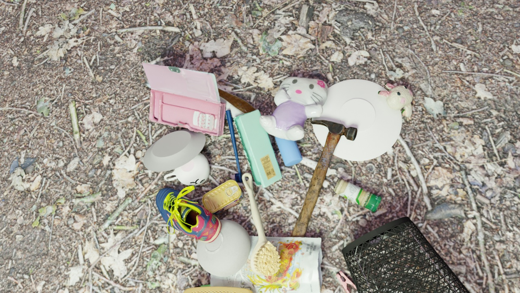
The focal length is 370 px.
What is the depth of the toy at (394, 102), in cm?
94.9
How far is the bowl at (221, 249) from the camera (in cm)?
88.2
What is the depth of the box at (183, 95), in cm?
97.9
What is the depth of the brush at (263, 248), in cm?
88.0
